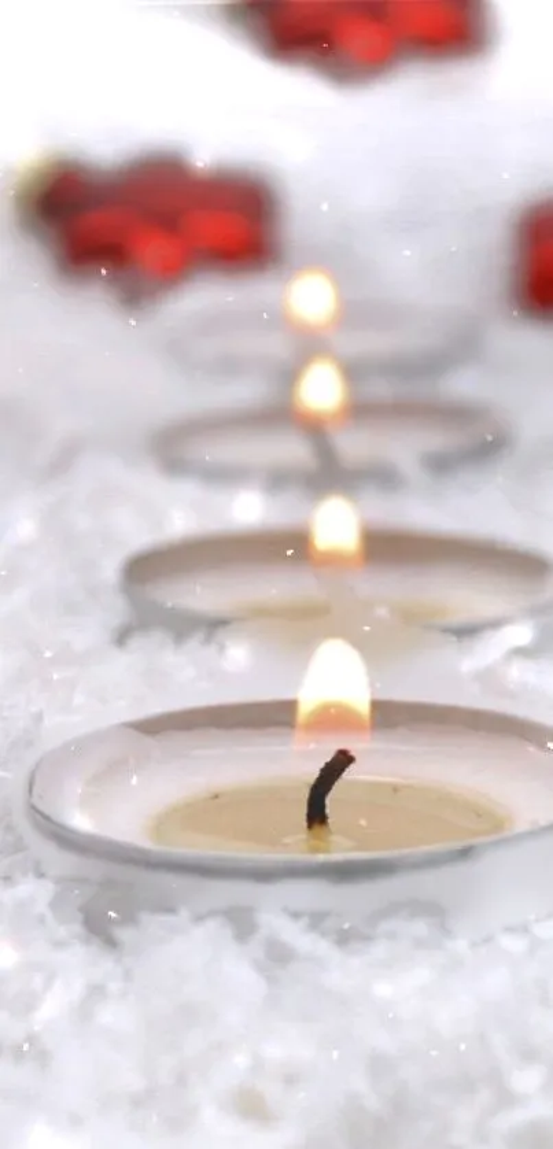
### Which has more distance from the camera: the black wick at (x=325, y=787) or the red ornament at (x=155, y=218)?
the red ornament

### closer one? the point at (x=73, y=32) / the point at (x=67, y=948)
the point at (x=67, y=948)

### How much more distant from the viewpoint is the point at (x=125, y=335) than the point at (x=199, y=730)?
around 5.6 inches

